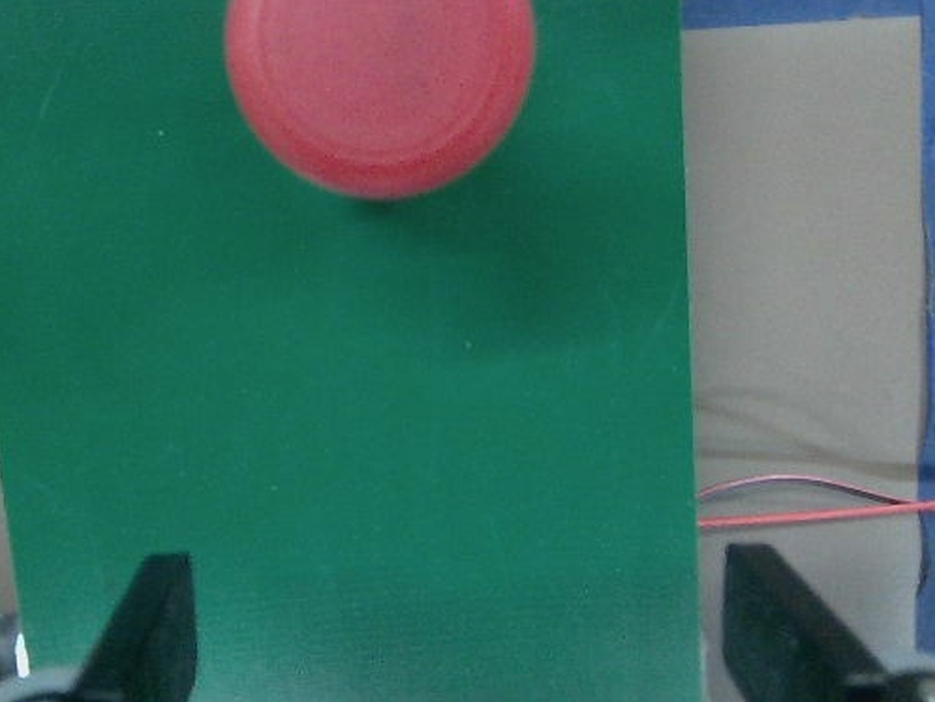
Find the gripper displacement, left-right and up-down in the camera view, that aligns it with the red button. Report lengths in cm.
1.3 to the left and 9.4 up
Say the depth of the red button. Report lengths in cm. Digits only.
13.5
